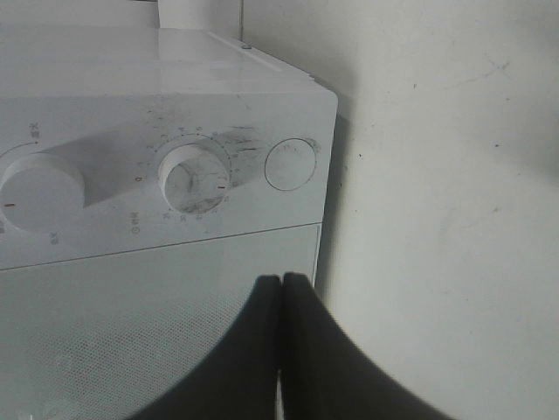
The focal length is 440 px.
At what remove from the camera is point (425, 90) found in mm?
222

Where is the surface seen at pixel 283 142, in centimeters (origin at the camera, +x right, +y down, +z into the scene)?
(0.2, -3.1, 26.6)

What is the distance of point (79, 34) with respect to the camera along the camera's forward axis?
383 millimetres

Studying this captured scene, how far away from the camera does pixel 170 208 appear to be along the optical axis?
10.08 inches

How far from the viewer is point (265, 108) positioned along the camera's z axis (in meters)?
0.25

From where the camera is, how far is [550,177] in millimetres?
165

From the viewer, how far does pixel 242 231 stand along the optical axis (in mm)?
283

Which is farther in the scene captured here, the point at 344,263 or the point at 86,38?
the point at 86,38

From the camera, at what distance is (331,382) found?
0.227ft

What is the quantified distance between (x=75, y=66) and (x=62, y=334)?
0.534ft

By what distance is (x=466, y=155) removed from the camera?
7.94 inches

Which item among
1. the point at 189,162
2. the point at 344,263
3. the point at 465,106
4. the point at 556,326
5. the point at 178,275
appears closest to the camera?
the point at 556,326

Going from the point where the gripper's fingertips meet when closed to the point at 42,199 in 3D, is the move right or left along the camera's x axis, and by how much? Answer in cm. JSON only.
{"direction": "left", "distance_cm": 11.4}

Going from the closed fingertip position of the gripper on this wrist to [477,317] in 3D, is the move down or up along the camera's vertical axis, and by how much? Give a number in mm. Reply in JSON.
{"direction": "down", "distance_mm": 27}

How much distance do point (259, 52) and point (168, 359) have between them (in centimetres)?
25.6

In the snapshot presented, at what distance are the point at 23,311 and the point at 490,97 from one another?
0.875ft

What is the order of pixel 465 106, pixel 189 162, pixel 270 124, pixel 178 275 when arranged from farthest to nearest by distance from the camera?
1. pixel 178 275
2. pixel 270 124
3. pixel 189 162
4. pixel 465 106

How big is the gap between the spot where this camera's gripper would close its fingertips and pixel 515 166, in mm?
119

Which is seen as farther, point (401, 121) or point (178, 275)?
point (178, 275)

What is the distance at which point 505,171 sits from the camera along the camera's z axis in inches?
7.21

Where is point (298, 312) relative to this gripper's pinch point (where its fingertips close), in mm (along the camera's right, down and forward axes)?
(4, -6, -26)

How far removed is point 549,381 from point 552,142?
0.308 feet

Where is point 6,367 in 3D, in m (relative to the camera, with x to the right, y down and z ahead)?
(-0.163, 0.104, 0.262)

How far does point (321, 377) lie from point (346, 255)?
0.811ft

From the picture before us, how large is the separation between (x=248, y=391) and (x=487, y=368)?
177 millimetres

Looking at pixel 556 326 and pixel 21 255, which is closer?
pixel 556 326

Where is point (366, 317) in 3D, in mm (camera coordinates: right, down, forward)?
(59, 84, 297)
